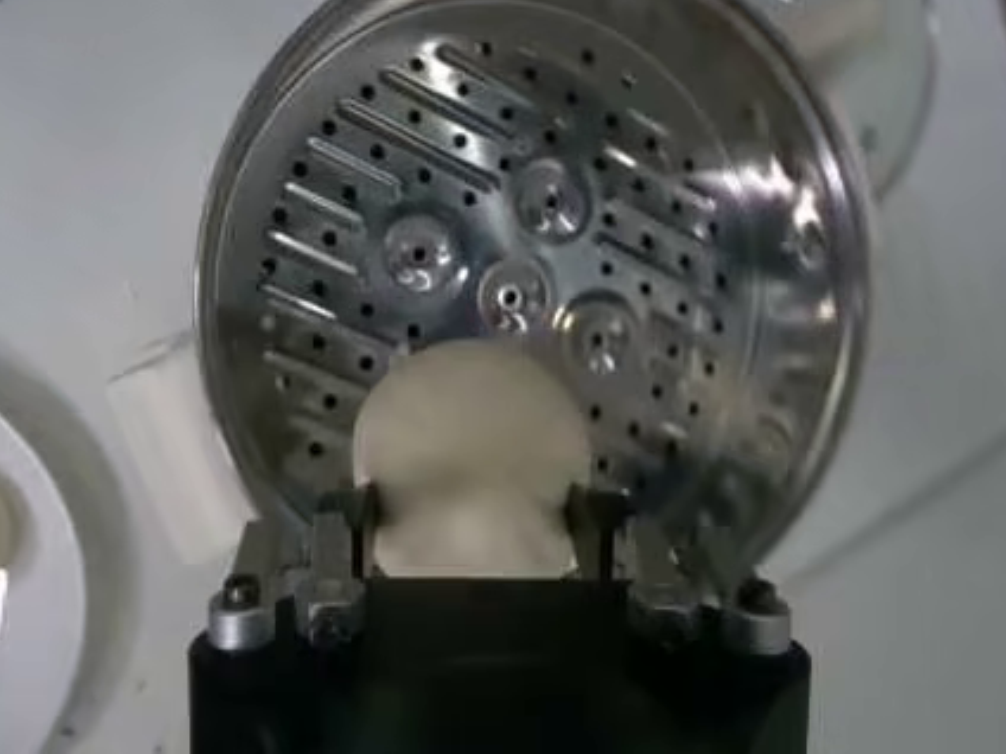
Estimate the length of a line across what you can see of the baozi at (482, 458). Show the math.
Actual span ≈ 7.3 cm
Edges: (354, 458), (591, 458)
Span in the image = 591 - 354 = 237 px
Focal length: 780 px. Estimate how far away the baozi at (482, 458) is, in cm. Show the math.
Distance from the camera = focal length × actual span / span in the image = 780 × 7.3 / 237 = 24.0 cm
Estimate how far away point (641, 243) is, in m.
0.39
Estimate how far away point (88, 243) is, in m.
0.46
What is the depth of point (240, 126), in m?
0.28
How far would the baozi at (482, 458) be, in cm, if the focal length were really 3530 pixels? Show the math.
Distance from the camera = focal length × actual span / span in the image = 3530 × 7.3 / 237 = 108.7 cm
